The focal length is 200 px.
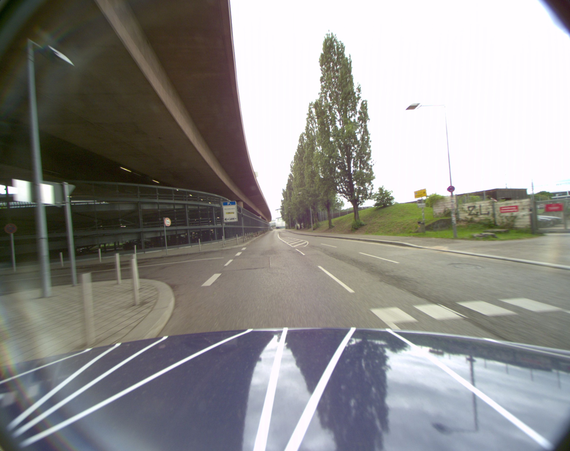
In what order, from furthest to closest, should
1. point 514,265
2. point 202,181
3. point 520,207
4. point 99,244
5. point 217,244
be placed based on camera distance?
point 202,181 > point 217,244 > point 99,244 > point 520,207 > point 514,265

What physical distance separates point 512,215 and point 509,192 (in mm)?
18713

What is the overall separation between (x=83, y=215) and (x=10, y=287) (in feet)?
39.1

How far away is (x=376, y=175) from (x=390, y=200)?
6657 millimetres

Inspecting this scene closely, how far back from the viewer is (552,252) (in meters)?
6.98

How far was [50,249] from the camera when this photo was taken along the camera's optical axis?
1432 cm

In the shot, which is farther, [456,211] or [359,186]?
[359,186]

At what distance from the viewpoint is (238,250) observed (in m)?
15.2

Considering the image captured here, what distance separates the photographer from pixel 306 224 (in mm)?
66700

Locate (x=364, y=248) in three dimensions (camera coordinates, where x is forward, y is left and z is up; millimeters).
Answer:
(11472, -4521, -1215)

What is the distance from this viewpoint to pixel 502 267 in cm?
605

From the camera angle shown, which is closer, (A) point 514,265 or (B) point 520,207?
(A) point 514,265

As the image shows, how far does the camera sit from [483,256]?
7.39m

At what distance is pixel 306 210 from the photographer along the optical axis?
56436 millimetres

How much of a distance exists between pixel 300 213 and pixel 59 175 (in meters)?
46.4

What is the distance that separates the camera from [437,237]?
523 inches

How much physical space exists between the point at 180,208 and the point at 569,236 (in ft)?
91.0

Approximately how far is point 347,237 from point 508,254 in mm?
11926

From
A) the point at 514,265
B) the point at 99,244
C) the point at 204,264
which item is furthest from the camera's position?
the point at 99,244

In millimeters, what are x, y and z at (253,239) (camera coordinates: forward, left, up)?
(28061, 4612, -1586)

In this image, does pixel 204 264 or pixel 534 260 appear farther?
pixel 204 264

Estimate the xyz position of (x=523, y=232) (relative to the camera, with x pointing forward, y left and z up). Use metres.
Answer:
(12.08, -14.33, -0.31)

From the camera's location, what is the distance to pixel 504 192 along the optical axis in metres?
24.6
